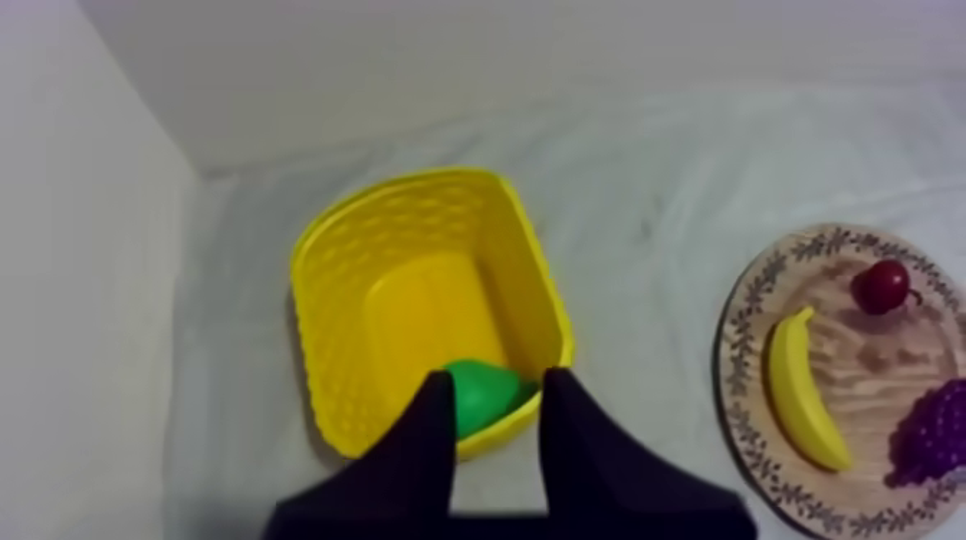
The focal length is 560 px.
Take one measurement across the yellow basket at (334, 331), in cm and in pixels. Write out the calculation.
Real span ≈ 19.8 cm
Edge pixels: (302, 352), (555, 286)
Apparent span = √((555 - 302)² + (352 - 286)²) = 261 px
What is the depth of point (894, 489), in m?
0.371
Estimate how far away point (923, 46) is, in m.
0.564
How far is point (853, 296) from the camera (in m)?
0.472
